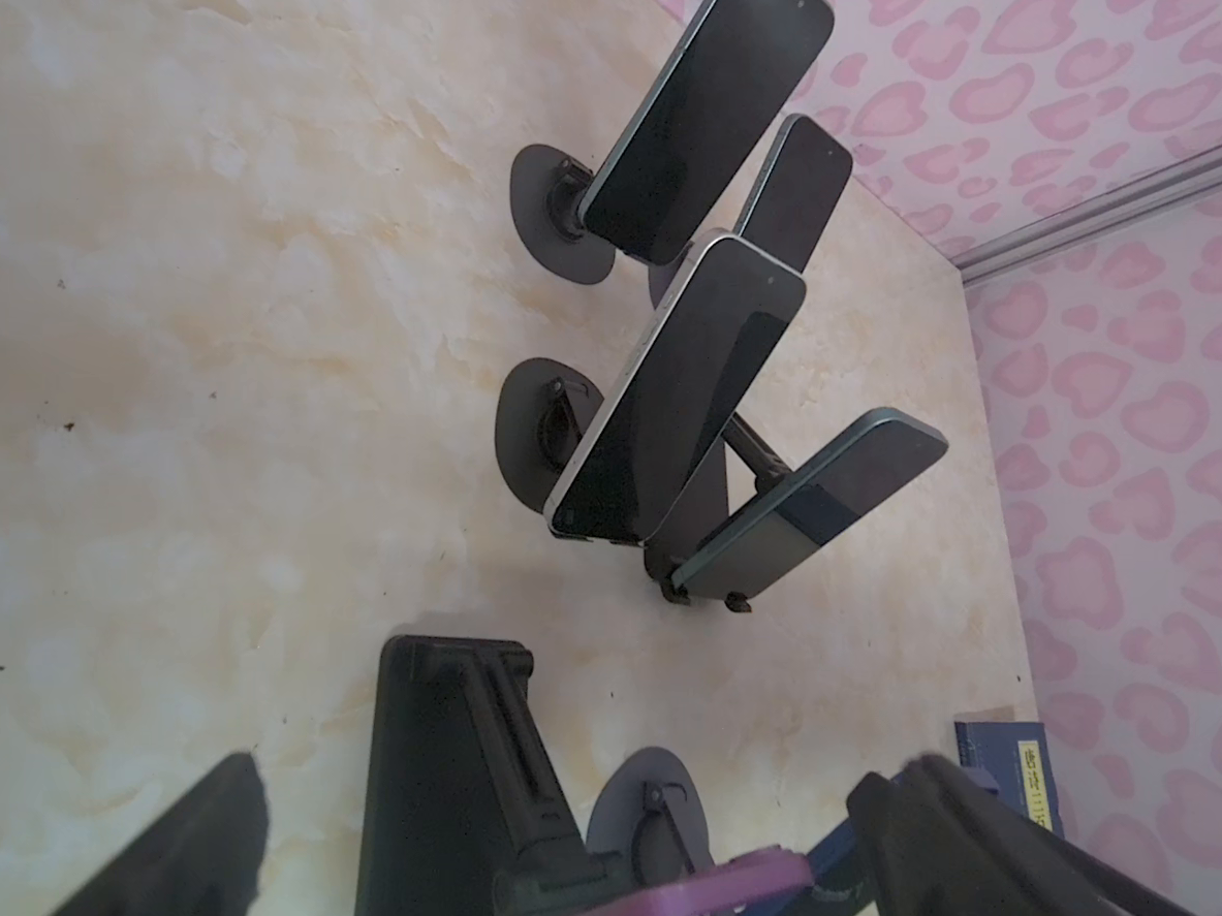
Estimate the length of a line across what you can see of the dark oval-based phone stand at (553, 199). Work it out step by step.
Real size: about 8.4 cm
Edge pixels: (536, 145), (579, 283)
Apparent size = sqrt((579 - 536)^2 + (283 - 145)^2) = 145 px
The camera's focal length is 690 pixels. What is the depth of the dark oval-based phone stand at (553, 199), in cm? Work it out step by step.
Distance = focal length * real size / apparent size = 690 * 8.4 / 145 = 40.0 cm
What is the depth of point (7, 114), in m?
0.25
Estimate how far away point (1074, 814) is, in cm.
71.1
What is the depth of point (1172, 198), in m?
0.75
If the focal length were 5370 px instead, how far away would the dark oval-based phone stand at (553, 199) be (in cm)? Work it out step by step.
Distance = focal length * real size / apparent size = 5370 * 8.4 / 145 = 311.1 cm
